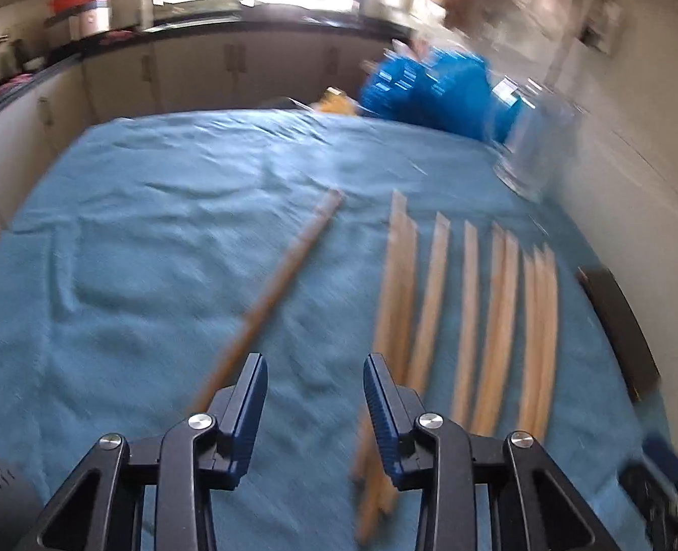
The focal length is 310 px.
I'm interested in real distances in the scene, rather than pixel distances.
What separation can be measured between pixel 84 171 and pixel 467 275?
40.1cm

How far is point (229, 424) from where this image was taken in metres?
0.078

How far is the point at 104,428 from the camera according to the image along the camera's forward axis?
0.115 meters

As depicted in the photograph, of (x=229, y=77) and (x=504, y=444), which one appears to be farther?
(x=229, y=77)

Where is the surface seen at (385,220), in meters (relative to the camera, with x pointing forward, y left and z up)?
(0.261, -0.040, 0.046)

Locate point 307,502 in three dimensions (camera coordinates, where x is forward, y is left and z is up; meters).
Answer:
(0.119, 0.013, -0.109)

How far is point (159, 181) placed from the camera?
248 millimetres

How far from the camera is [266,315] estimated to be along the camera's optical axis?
182 mm

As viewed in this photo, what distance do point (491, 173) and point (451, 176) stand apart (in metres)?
0.090

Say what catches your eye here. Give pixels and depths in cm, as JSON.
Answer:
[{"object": "lighter chopsticks", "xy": [470, 318], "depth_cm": 20.5}]

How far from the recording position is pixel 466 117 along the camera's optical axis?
1.729 ft

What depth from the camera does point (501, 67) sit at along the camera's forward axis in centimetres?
57.3

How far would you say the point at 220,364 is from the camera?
0.156m

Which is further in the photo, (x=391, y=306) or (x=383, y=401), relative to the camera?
(x=391, y=306)

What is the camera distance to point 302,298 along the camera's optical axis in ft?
0.641

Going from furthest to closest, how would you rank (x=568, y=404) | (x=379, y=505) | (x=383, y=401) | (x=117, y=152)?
(x=117, y=152)
(x=568, y=404)
(x=379, y=505)
(x=383, y=401)

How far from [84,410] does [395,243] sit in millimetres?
244

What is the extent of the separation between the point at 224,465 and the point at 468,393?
0.152 meters
